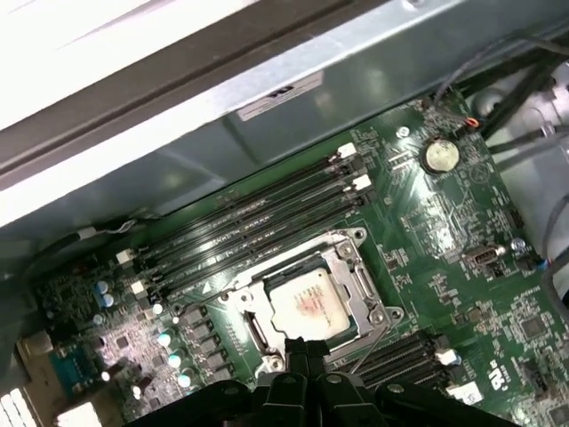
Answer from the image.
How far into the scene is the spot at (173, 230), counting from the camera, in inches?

8.8 in

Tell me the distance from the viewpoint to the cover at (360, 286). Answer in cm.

21.6 cm

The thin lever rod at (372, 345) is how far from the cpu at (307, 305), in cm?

5.0 cm

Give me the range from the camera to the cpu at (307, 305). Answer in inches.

8.5 in

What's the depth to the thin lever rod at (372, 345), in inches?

8.7 in

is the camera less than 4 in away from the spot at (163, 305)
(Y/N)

N

